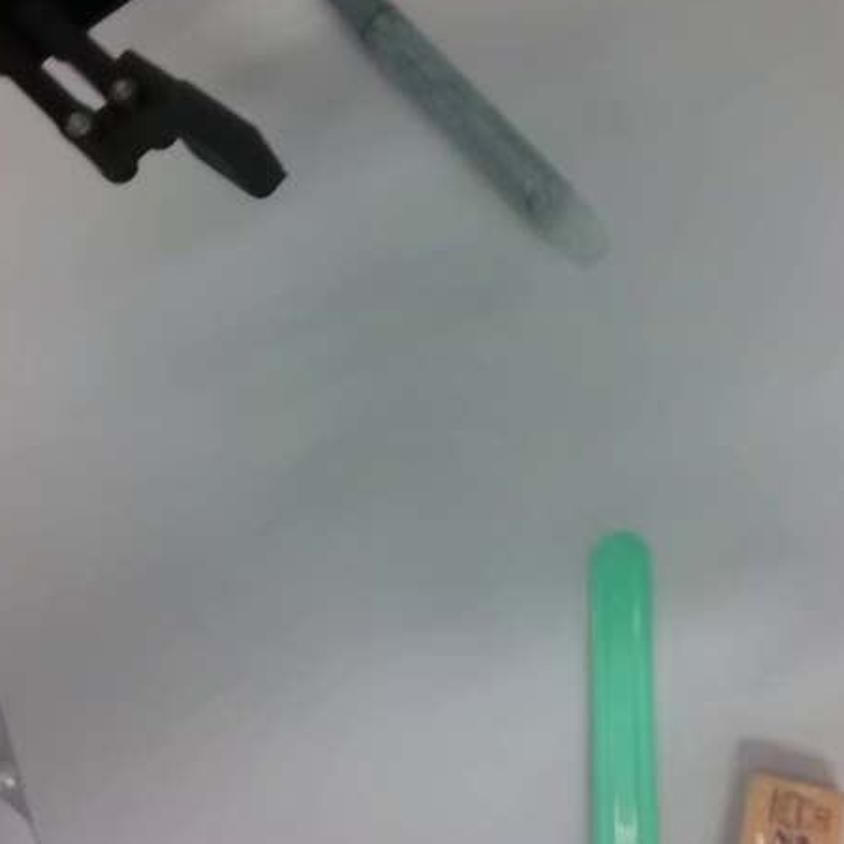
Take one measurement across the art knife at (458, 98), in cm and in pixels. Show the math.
True size ~ 1.5 cm
Edge pixels: (434, 123), (472, 86)
Size in the image = sqrt((472 - 434)**2 + (123 - 86)**2) = 53 px
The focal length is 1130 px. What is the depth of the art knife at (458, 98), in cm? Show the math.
Depth = focal length * true size / size in the image = 1130 * 1.5 / 53 = 32.0 cm
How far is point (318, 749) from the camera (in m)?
0.288
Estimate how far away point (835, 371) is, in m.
0.299
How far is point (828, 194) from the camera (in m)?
0.314
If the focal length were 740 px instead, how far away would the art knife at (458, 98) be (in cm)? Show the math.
Depth = focal length * true size / size in the image = 740 * 1.5 / 53 = 20.9 cm
